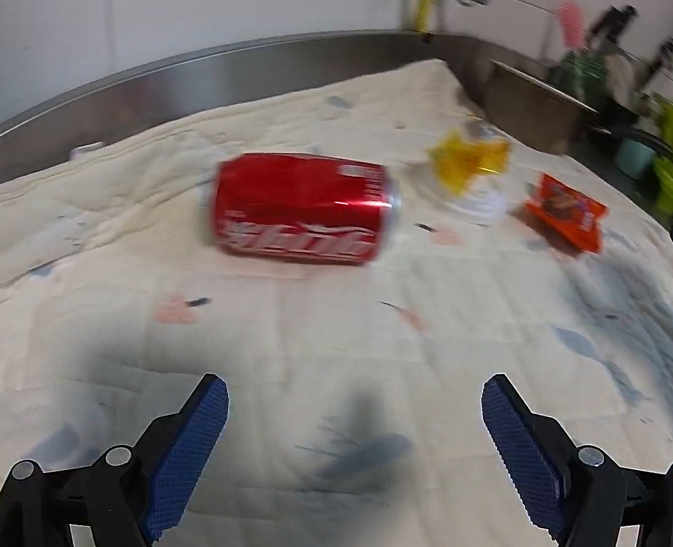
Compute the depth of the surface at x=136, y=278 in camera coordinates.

Around 21.7 centimeters.

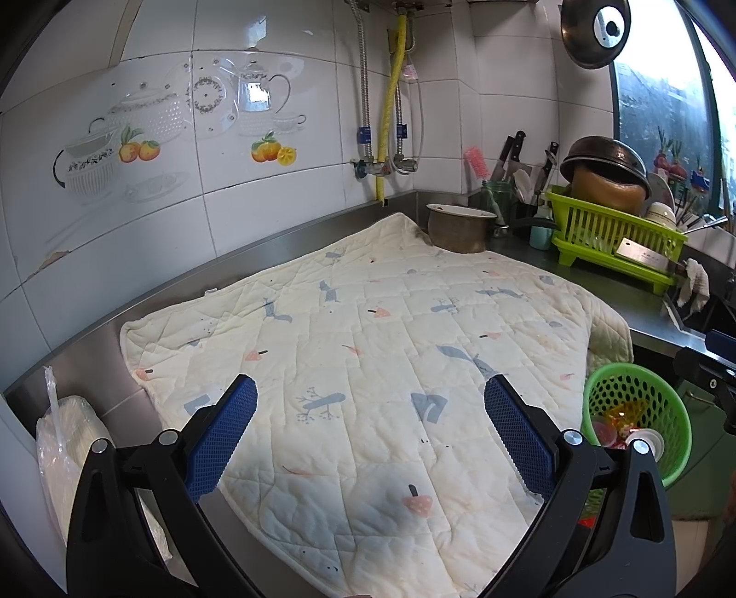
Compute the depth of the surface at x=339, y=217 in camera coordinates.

Around 58.9 centimeters.

